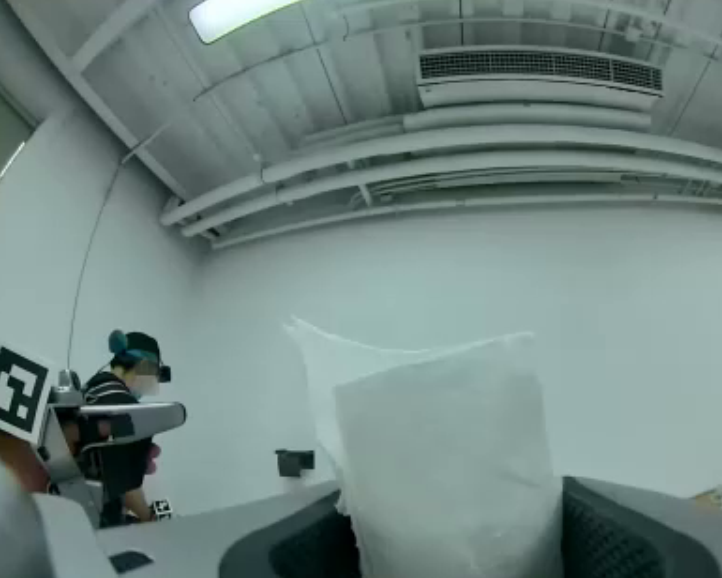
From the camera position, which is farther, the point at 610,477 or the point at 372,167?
the point at 372,167

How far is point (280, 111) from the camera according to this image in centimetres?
172.8

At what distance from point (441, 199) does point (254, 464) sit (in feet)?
6.339

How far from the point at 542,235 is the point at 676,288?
0.910 m

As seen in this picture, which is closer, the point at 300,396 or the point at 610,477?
the point at 610,477

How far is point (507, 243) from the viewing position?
1519 millimetres

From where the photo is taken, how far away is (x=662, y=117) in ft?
3.402

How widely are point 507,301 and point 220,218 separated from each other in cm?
192.5

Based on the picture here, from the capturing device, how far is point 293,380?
163.6cm

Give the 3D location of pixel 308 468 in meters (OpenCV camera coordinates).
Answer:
(-0.322, 0.898, 1.344)

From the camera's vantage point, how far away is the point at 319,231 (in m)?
2.066

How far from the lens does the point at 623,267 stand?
1.182 m

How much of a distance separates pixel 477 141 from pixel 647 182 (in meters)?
1.264

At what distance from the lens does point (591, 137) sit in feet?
3.556

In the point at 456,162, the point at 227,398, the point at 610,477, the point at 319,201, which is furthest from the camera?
the point at 319,201

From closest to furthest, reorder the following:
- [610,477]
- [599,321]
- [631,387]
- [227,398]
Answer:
[610,477] < [631,387] < [599,321] < [227,398]

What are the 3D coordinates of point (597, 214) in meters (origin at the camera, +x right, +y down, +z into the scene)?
(1.444, -0.546, 1.385)

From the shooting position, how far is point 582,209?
4.723ft

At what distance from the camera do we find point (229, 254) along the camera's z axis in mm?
2344

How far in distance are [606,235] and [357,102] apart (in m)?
1.713

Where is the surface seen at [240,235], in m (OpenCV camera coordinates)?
(-0.917, -0.410, 2.249)

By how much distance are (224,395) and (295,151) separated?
1.630 metres
